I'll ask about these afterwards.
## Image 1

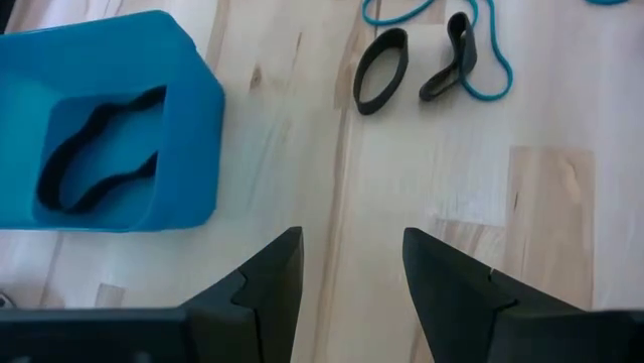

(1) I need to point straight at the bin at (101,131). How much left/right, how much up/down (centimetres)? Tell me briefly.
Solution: Jog 18.8 centimeters left and 0.7 centimeters up.
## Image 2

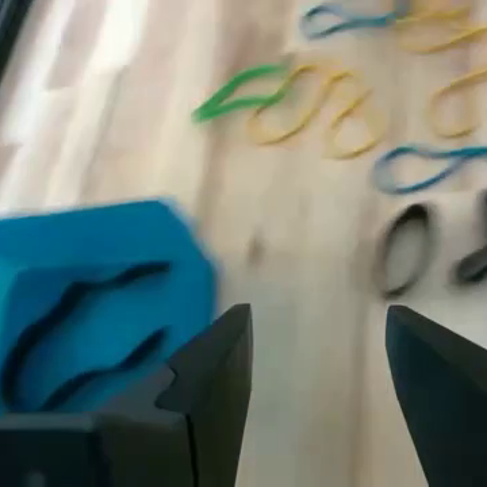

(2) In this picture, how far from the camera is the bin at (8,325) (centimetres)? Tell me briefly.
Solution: 30.7 centimeters from the camera.
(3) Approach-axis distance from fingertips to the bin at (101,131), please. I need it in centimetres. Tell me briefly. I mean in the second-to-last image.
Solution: The bin at (101,131): 15.8 centimeters.
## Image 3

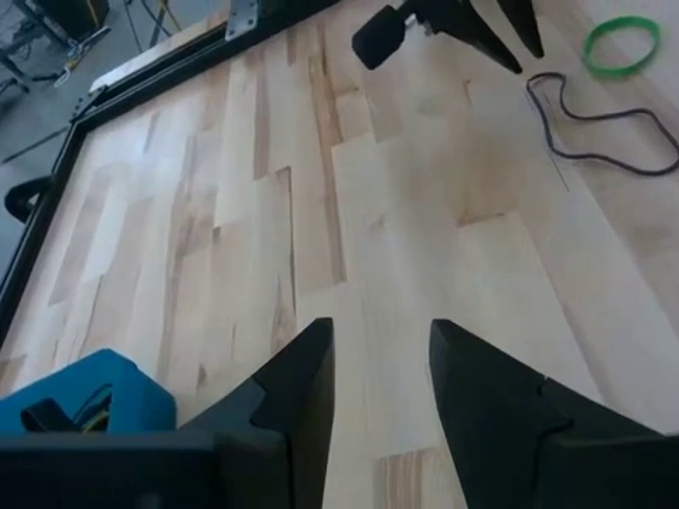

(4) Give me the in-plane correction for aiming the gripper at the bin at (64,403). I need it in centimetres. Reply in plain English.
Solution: 22.1 centimeters left and 16.4 centimeters down in the gripper's own frame.
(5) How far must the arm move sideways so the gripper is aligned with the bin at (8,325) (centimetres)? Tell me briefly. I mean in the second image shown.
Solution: Around 20.3 centimeters left.
